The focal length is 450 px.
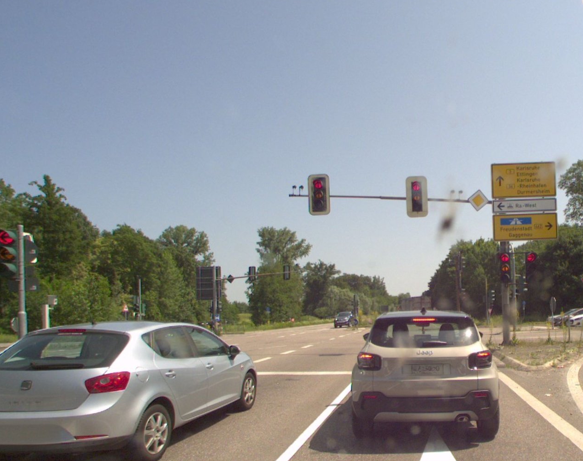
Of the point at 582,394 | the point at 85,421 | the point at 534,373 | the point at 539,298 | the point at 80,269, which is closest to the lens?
the point at 85,421

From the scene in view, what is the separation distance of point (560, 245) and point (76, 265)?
2673 inches

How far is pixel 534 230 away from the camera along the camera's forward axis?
15104 millimetres

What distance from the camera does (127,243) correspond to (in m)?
86.9

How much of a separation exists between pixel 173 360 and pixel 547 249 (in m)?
55.9

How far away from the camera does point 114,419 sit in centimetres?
458

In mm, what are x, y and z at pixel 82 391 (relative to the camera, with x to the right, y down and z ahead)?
(-1836, 1495, 4634)

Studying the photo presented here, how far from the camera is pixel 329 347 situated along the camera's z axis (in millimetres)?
19517

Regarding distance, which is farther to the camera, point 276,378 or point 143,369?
point 276,378

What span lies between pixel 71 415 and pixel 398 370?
10.1 feet

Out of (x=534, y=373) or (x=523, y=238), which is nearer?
(x=534, y=373)

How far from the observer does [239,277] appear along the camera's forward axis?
44441 mm

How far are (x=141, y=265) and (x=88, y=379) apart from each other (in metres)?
85.5

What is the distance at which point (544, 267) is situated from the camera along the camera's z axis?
5014 cm

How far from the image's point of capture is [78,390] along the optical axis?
4.66 meters

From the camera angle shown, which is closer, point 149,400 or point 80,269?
point 149,400

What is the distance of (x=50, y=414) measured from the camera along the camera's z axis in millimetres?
4567

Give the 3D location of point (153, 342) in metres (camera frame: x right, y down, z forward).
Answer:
(-1.41, 1.22, 5.31)

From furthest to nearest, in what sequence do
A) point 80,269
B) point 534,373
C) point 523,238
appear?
point 80,269, point 523,238, point 534,373

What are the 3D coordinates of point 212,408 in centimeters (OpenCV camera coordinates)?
(-100, 231, 612)

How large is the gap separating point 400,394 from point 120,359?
279 centimetres

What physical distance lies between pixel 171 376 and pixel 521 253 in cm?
7742

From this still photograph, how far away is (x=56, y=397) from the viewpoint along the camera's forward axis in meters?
4.65
